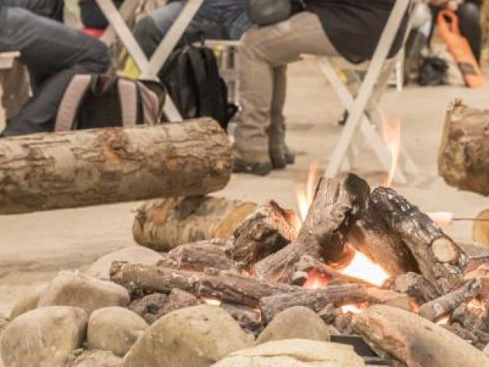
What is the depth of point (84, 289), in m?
3.375
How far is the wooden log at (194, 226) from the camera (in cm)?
464.1
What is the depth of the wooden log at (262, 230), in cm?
370.1
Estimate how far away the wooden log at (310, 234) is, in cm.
361.9
